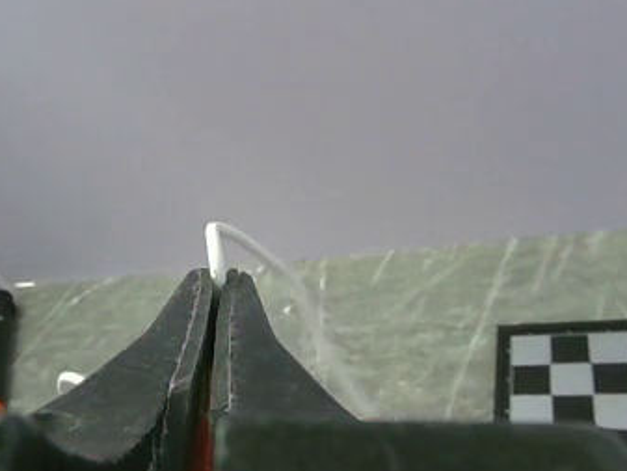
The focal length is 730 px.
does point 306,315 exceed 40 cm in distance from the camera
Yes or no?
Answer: Yes
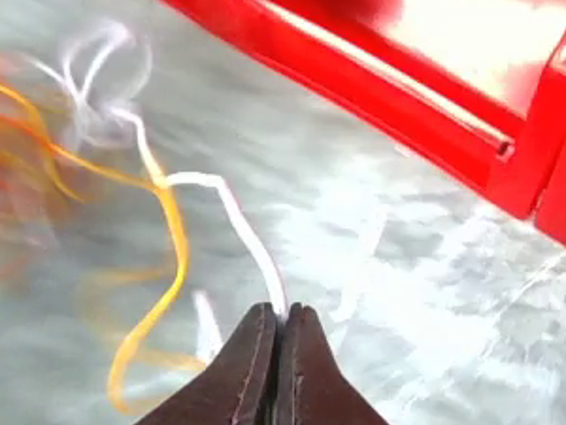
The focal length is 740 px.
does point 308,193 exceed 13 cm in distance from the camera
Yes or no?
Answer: Yes
